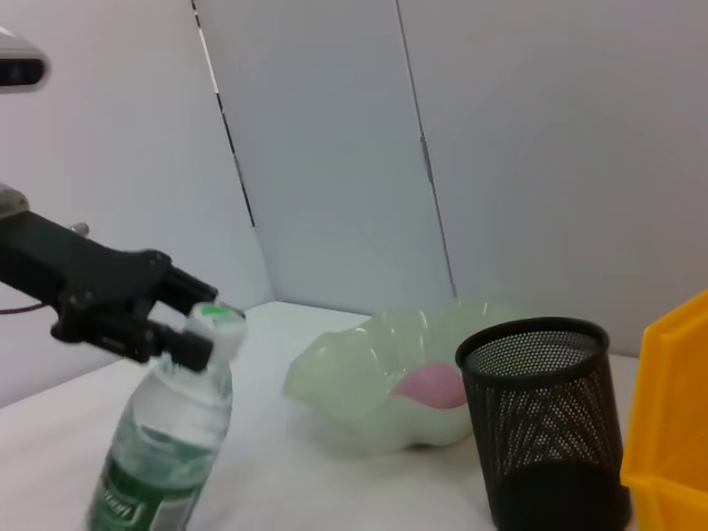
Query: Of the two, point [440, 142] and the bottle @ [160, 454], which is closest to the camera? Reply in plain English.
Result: Looking at point [440, 142] and the bottle @ [160, 454], the camera sits closer to the bottle @ [160, 454].
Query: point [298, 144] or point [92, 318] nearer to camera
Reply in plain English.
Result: For point [298, 144] versus point [92, 318], closer to the camera is point [92, 318].
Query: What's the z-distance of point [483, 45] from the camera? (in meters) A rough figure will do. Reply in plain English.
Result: Seen from the camera, point [483, 45] lies at a depth of 0.58 m.
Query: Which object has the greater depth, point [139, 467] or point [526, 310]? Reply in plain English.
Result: Of point [139, 467] and point [526, 310], the one with the larger depth is point [526, 310].
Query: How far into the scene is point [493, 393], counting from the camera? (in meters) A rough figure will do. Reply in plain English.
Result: The distance from the camera to point [493, 393] comes out to 0.35 m.
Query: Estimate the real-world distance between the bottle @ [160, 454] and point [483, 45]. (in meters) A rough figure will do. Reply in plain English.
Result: A string stretched from the bottle @ [160, 454] to point [483, 45] would measure 0.42 m.
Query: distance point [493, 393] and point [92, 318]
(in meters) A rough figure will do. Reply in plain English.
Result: The distance from point [493, 393] to point [92, 318] is 0.22 m.
